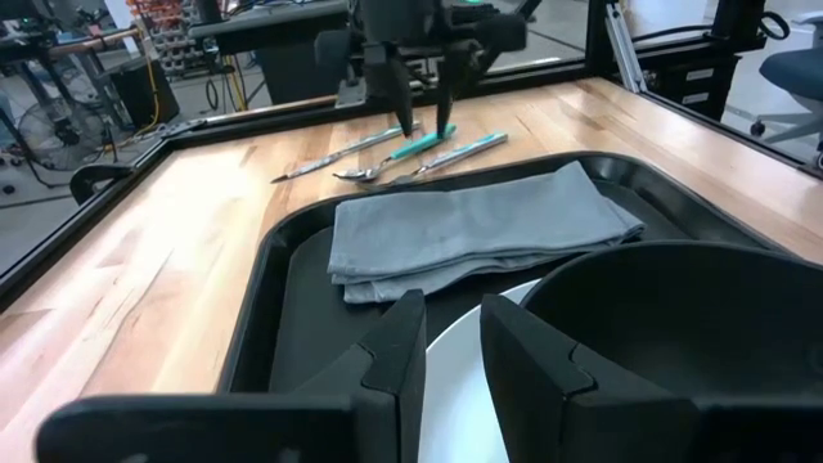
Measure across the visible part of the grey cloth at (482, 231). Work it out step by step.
Real size ≈ 24.1 cm
Endpoints: (331, 257), (620, 208)
Size in the image = sqrt((620 - 331)^2 + (257 - 208)^2) = 293 px
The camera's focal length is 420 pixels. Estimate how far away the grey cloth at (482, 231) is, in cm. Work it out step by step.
Depth = focal length * real size / size in the image = 420 * 24.1 / 293 = 34.5 cm
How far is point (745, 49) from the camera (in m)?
0.697
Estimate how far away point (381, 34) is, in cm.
32.5
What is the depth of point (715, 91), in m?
0.725
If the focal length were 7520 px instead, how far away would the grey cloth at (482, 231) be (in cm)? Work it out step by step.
Depth = focal length * real size / size in the image = 7520 * 24.1 / 293 = 618.5 cm
